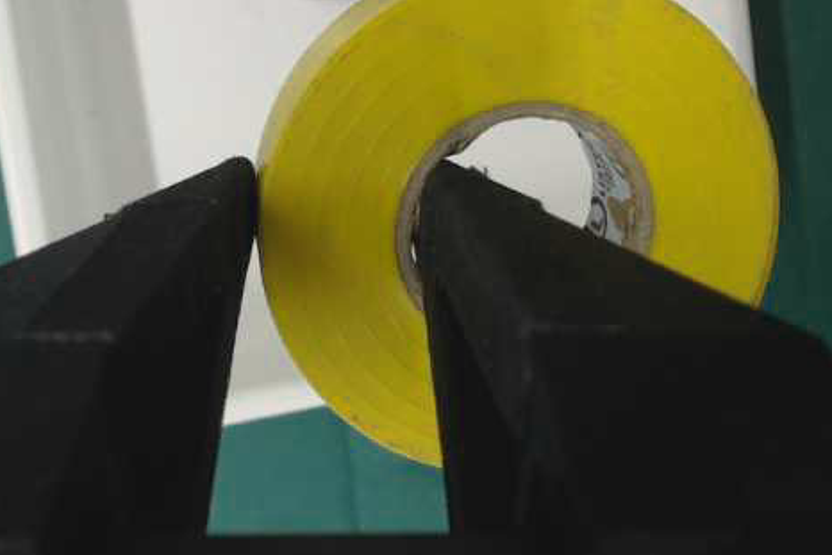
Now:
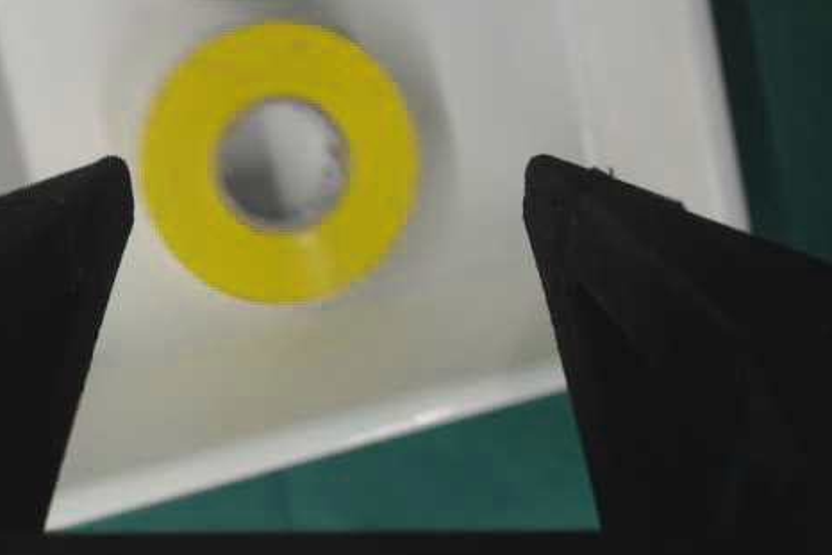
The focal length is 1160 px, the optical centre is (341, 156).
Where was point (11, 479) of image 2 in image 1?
on the gripper
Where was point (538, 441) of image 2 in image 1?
hidden
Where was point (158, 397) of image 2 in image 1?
[254, 338]
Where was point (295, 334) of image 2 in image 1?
hidden
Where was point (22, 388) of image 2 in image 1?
on the gripper
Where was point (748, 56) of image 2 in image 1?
[785, 74]
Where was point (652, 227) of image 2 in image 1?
on the gripper
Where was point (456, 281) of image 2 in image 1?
hidden
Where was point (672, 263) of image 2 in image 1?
on the gripper
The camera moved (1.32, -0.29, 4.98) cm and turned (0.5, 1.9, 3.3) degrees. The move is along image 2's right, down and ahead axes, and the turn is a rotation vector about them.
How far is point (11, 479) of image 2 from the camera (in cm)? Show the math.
Same point in image 1: it moves with the camera, so can't triangulate
Depth ≈ 12.2 cm
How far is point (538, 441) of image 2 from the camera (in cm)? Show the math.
Same point in image 1: hidden, so can't triangulate
Depth ≈ 34.3 cm
